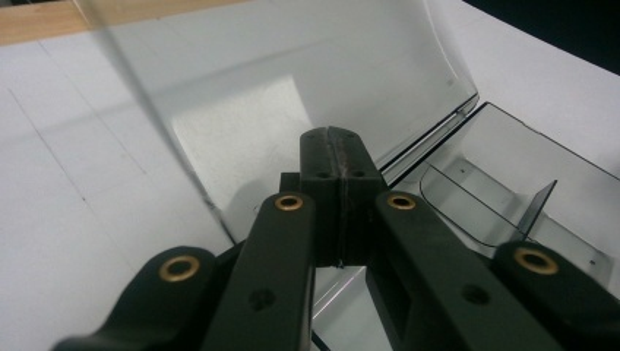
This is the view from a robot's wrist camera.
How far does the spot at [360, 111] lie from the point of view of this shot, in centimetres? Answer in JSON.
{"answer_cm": 24.4}

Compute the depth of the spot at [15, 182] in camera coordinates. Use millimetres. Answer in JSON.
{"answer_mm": 156}

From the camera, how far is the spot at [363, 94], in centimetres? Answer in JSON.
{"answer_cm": 26.1}

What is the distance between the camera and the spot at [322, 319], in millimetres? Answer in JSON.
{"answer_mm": 141}

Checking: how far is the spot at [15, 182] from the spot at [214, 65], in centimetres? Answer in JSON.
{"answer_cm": 14.7}

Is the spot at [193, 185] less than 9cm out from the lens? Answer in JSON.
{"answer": false}

